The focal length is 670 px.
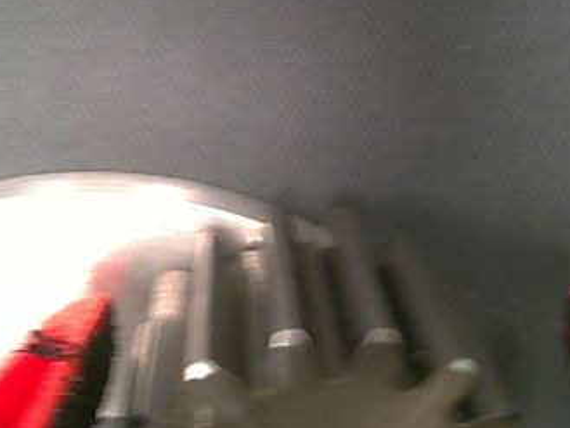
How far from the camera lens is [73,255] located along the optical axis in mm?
104

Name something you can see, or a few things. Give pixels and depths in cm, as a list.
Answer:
- larger gear (321, 421): 7.8 cm

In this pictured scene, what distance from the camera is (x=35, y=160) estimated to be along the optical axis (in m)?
0.101

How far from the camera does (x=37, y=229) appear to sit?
102 millimetres

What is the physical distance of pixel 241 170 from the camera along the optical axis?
10.5cm

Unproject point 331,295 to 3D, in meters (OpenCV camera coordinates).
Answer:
(0.006, 0.010, 0.084)

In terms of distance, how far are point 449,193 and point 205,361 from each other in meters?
0.054

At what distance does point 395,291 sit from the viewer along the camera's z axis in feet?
0.295

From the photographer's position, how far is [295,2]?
0.093 metres

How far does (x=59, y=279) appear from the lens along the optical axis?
0.106 meters

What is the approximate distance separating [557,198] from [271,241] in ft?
0.177

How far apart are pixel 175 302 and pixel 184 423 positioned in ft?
0.047

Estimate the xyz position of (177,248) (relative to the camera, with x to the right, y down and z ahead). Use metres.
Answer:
(-0.017, 0.005, 0.105)

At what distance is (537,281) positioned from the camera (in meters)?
0.119

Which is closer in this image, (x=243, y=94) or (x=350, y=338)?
(x=350, y=338)

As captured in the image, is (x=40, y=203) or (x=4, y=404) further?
(x=40, y=203)

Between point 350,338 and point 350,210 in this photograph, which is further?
point 350,210

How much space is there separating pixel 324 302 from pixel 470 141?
0.131 feet
